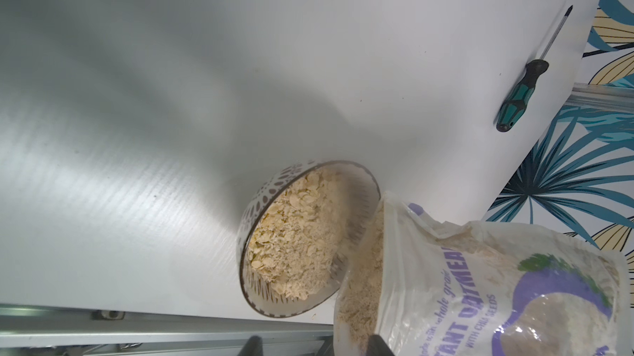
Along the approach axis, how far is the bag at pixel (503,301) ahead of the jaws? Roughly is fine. Around 4 cm
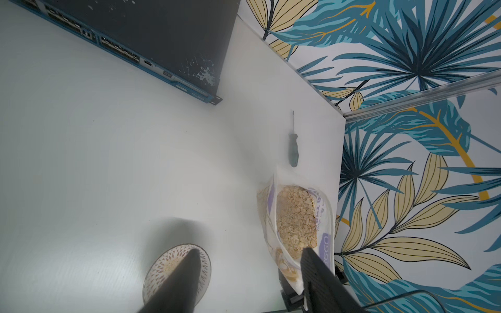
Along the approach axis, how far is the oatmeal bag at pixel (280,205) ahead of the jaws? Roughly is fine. Around 9 cm
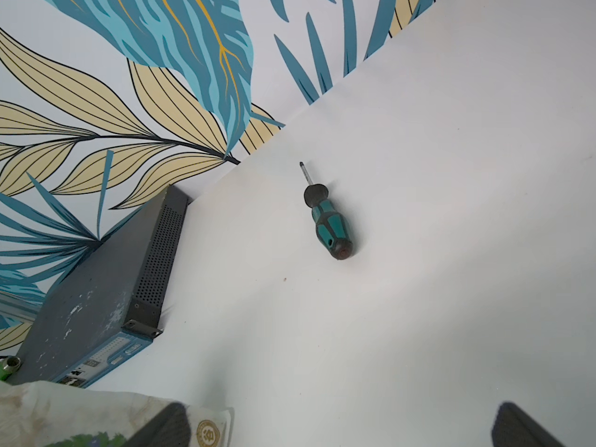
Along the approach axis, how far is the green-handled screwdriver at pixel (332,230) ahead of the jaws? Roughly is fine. Around 18 cm
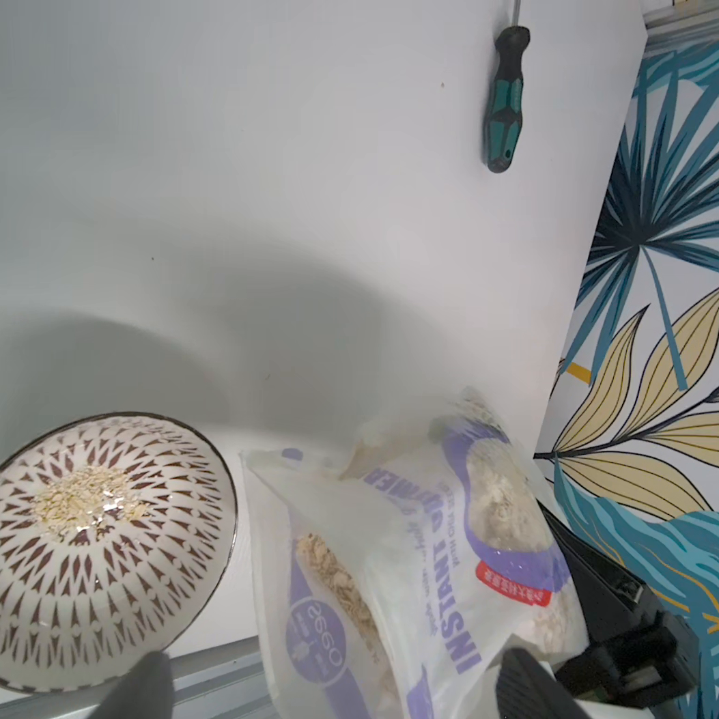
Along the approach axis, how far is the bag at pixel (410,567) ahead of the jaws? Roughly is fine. Around 5 cm
